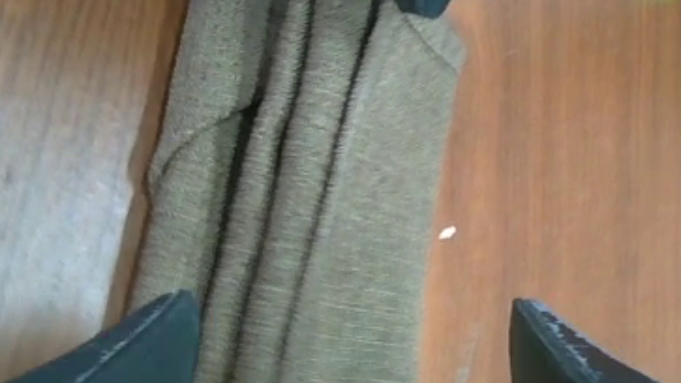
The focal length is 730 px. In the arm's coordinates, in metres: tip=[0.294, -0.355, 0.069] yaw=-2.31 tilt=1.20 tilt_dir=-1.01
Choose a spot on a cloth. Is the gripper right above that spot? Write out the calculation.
Cloth: pixel (304, 282)
Going straight down, the gripper lands at: (275, 326)
Error right in the picture ≈ 0.007 m
Error up in the picture ≈ 0.012 m
Picture right, in the arm's axes = (cos(yaw), sin(yaw)) = (cos(-2.31), sin(-2.31)) = (-0.674, -0.739)
Picture up, in the arm's axes = (-sin(yaw), cos(yaw)) = (0.739, -0.674)
Move = error right · picture right + error up · picture up = 0.007 · (-0.674, -0.739) + 0.012 · (0.739, -0.674) = (0.004, -0.013) m
New position = tip + move = (0.294, -0.355) + (0.004, -0.013) = (0.298, -0.368) m
Distance to move = √(0.004² + (-0.013)²) = 0.014 m
Lined up (within 0.02 m)? 0.014 < 0.02, so yes
